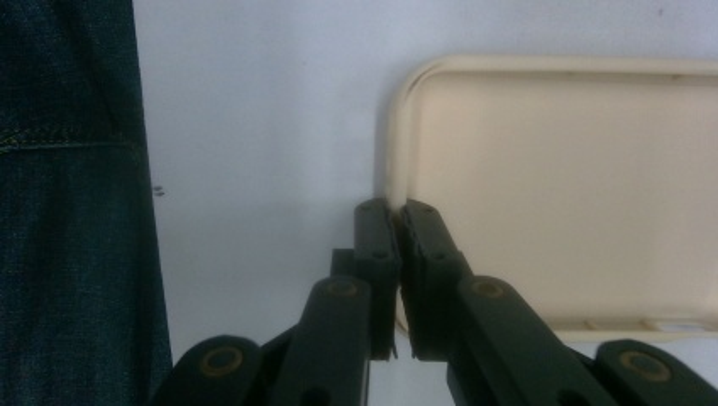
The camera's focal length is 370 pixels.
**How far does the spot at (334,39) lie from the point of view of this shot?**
9.7 cm from the camera.

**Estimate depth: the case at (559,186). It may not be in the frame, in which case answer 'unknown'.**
Somewhere near 11.0 cm.

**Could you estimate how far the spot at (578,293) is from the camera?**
The camera is 11.8 cm from the spot at (578,293).

